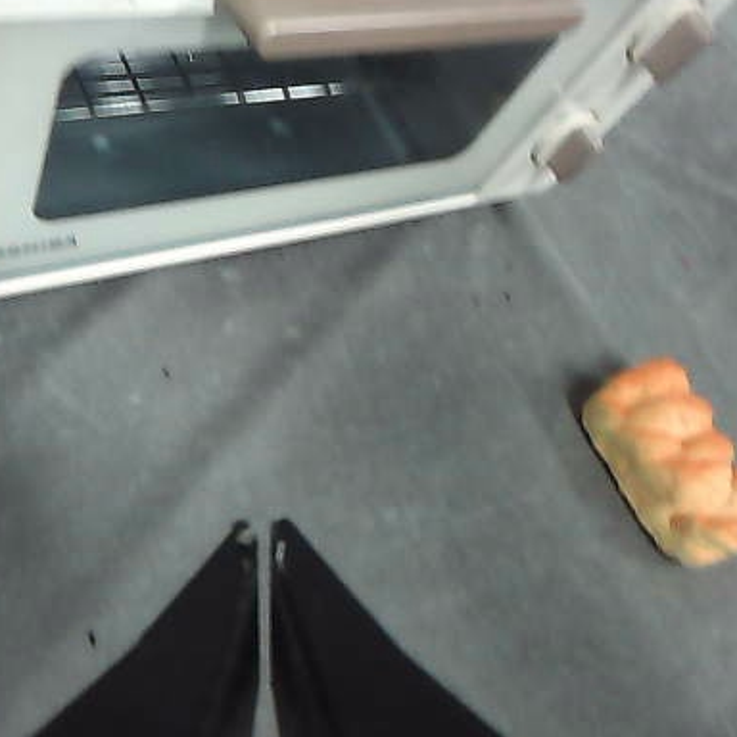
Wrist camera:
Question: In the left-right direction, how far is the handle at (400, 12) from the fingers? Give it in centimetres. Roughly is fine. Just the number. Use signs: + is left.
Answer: -4

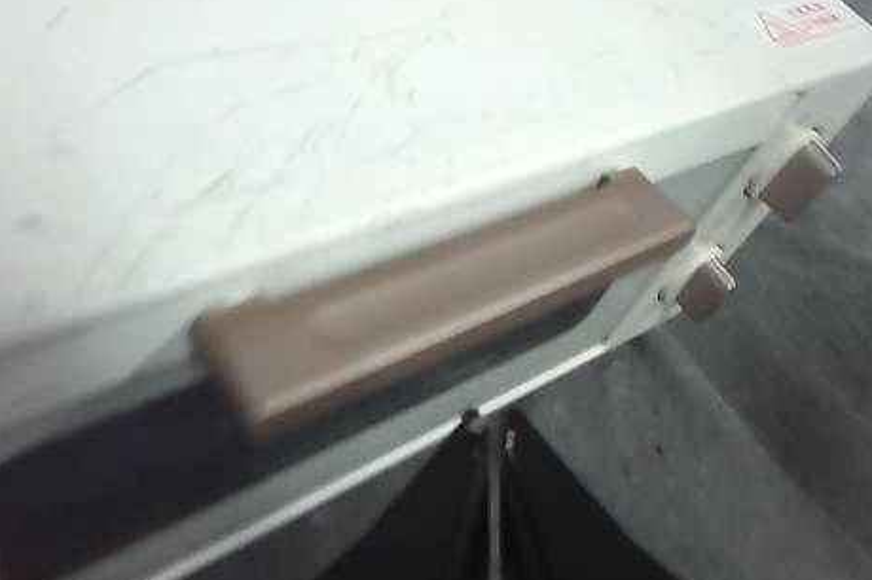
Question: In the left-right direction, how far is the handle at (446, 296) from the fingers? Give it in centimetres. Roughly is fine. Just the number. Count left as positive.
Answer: +1

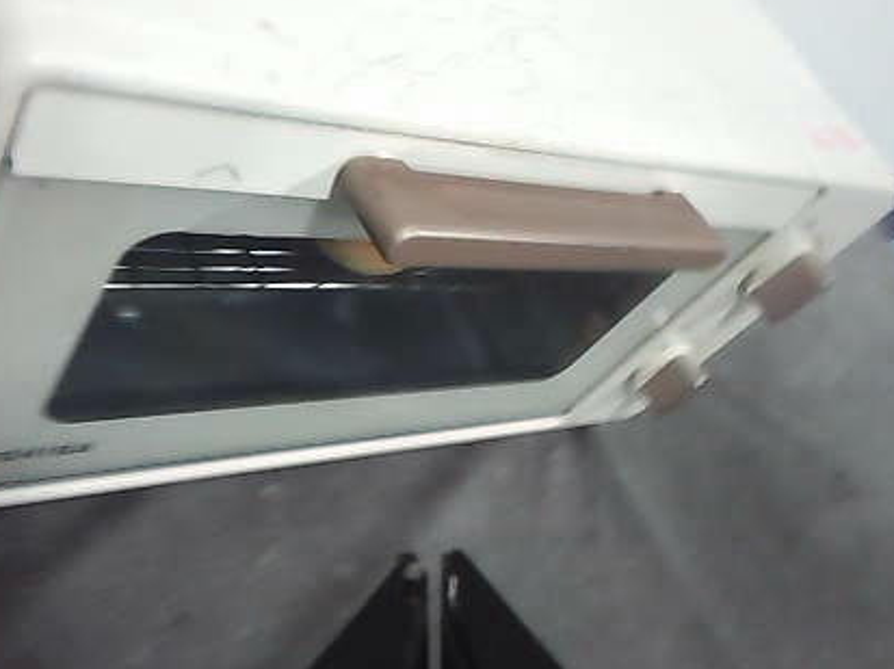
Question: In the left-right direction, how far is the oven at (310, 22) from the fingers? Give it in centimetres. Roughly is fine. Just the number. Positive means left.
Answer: +3

